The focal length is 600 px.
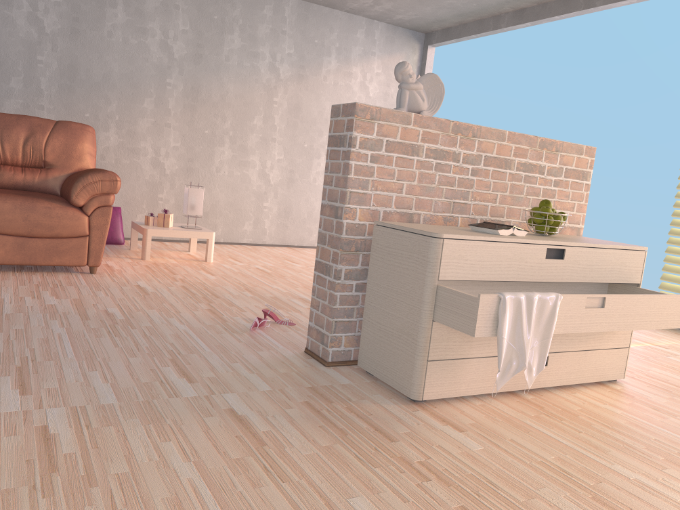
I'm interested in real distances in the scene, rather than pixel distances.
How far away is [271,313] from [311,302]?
1.86 ft

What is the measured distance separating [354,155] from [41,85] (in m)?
3.79

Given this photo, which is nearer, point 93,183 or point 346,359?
point 346,359

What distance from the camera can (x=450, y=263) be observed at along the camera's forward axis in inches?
81.8

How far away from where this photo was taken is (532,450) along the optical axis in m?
1.85

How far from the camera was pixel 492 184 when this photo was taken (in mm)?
2714

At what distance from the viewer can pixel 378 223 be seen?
7.67 feet

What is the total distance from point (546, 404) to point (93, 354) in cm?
173

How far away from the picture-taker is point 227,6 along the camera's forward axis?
5613mm

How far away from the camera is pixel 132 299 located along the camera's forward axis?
3.23 m

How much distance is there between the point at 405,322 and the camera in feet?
7.10

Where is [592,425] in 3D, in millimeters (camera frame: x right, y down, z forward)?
(889, 599, 2115)

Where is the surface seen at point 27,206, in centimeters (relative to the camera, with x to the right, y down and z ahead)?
(-183, -28, 352)

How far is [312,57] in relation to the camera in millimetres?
6106

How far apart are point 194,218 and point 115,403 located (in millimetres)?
4074

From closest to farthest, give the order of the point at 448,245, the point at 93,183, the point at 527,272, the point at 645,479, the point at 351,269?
the point at 645,479
the point at 448,245
the point at 527,272
the point at 351,269
the point at 93,183

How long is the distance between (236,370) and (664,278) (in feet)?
11.0

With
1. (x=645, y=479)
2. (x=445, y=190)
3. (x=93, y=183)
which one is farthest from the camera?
(x=93, y=183)

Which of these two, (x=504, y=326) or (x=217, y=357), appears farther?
(x=217, y=357)

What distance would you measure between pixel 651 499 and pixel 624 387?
1075mm

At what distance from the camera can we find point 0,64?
4817 millimetres

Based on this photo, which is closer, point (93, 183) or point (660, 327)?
point (660, 327)

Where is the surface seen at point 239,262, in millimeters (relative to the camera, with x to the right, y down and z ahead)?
(-822, 61, 4911)
